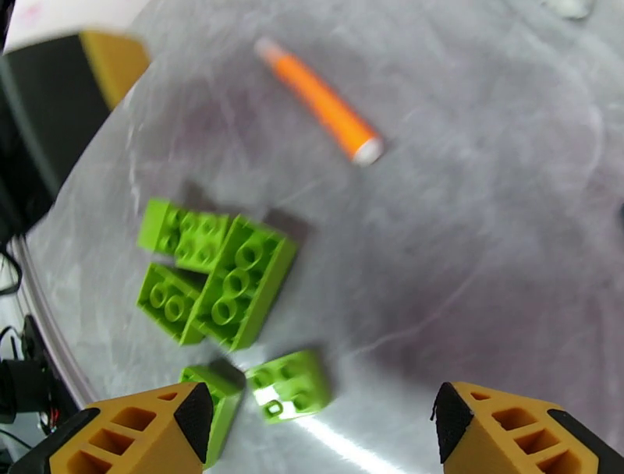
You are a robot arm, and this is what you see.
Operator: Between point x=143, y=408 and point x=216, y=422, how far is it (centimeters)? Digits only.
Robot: 10.0
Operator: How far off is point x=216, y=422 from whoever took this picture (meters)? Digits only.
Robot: 0.151
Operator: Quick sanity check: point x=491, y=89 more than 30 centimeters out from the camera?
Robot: no
